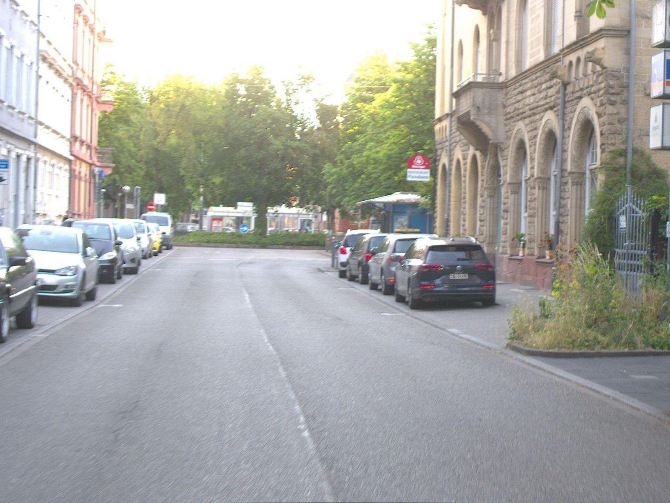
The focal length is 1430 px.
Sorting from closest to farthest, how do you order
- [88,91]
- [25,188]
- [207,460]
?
[207,460], [25,188], [88,91]

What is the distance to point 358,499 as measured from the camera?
8.07m

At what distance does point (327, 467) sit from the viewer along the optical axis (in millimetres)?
9075

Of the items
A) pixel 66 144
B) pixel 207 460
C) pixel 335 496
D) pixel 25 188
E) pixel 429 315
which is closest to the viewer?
pixel 335 496

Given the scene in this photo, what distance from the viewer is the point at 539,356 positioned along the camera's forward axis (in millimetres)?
18032

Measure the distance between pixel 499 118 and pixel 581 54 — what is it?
291 inches

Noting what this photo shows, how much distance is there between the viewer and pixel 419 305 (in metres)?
29.6

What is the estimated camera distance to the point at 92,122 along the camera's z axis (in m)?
73.1

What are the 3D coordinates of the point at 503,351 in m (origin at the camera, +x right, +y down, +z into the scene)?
(2.25, 1.32, 19.10)

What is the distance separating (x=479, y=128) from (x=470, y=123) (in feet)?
1.01

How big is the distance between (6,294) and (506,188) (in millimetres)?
25922

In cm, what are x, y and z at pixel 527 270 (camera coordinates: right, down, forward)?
(497, 49, 3704)

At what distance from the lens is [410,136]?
68.2 m

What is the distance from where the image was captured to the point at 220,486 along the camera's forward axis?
27.3 feet

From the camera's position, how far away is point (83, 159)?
69.3 metres

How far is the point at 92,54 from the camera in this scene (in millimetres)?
72343

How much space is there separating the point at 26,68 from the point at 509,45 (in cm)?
1861

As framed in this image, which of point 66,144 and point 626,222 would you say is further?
point 66,144

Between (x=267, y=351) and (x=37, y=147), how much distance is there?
3699 cm

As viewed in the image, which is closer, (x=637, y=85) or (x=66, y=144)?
(x=637, y=85)

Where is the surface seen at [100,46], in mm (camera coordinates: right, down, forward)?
(-12548, -10855, 76628)

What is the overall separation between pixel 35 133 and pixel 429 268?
26.2 m

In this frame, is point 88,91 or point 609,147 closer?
point 609,147
